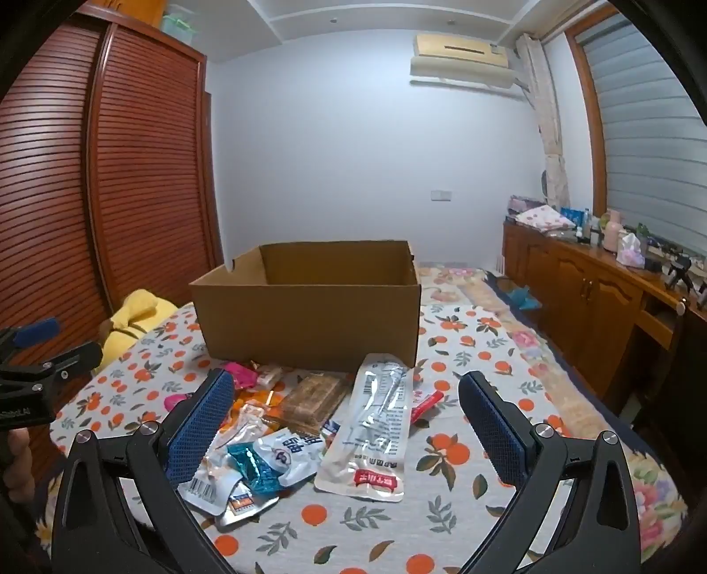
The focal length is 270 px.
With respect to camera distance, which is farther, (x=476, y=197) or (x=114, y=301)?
(x=476, y=197)

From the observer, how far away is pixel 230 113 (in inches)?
74.23

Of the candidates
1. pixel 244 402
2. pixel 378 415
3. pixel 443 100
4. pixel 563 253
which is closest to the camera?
pixel 378 415

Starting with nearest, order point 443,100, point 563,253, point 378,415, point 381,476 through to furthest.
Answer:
1. point 381,476
2. point 378,415
3. point 563,253
4. point 443,100

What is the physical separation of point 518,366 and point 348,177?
202.2 centimetres

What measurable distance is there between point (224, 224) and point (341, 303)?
236.4cm

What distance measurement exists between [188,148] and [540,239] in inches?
84.89

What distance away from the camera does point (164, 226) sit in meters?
0.955

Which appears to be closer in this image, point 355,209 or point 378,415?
point 378,415

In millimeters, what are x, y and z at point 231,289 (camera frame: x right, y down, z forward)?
(-143, -4, 317)

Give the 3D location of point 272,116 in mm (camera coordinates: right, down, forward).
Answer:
(-622, -1484, 1882)

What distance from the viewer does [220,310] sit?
13.16 inches

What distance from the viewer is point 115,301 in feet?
2.272

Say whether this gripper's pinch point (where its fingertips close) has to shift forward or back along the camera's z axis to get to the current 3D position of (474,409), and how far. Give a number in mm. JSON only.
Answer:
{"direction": "back", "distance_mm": 40}

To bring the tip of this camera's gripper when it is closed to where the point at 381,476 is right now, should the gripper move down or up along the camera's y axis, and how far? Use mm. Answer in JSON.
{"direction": "down", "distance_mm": 121}

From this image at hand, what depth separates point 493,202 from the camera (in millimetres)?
1967

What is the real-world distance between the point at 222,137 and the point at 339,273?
226.5 centimetres

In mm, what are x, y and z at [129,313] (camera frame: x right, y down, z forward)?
(-625, 61, 599)

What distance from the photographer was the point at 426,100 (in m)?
1.722

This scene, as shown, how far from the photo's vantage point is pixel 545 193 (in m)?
1.752

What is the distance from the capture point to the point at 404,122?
5.967ft

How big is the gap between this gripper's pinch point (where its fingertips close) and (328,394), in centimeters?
16.0

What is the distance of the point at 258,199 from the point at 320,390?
2.224 m

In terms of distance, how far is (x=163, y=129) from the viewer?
826mm

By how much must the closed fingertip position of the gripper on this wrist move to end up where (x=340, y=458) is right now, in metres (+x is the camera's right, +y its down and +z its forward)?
(-0.006, 0.108, 0.077)

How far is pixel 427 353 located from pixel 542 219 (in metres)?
1.734

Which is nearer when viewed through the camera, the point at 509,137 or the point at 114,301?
the point at 114,301
